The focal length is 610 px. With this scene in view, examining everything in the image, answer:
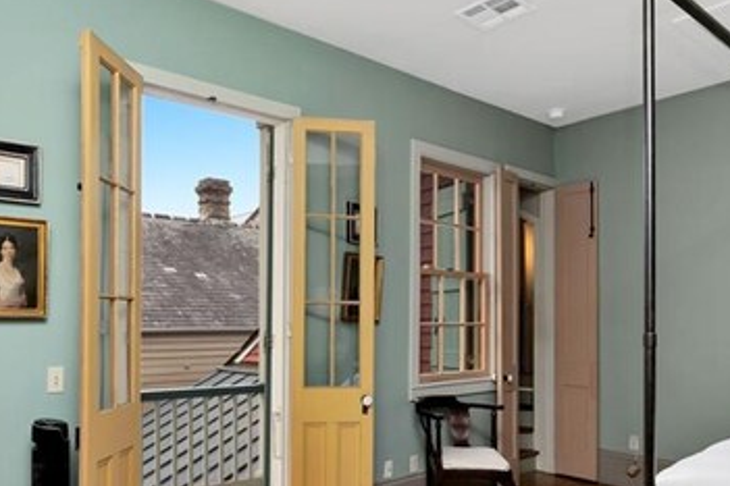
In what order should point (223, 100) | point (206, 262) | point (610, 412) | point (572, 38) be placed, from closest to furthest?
point (223, 100), point (572, 38), point (610, 412), point (206, 262)

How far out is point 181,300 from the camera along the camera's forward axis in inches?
237

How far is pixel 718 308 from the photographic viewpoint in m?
4.65

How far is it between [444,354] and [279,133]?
6.63 ft

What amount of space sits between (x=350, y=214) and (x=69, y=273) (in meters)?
1.67

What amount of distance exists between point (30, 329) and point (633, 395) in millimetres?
4387

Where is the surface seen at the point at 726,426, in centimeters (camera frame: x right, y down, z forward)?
(243, 130, 454)

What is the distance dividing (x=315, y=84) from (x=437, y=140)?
115cm

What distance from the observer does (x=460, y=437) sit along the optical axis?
415 centimetres

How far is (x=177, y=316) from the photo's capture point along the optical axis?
19.2ft

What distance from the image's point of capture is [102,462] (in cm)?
222

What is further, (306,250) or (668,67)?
(668,67)

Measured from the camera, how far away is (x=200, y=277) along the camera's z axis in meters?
6.43

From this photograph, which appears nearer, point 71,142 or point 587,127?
point 71,142

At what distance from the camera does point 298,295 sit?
3.37 m

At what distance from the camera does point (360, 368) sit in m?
3.42

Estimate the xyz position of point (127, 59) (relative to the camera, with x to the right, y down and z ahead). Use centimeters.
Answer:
(-113, -86, 282)

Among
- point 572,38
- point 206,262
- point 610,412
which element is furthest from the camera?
point 206,262

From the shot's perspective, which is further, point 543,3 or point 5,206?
point 543,3

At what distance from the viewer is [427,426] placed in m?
3.89

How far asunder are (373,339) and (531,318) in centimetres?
273

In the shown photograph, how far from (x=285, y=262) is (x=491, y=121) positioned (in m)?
2.33

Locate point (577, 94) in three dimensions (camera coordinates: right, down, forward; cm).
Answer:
(147, -104, 489)
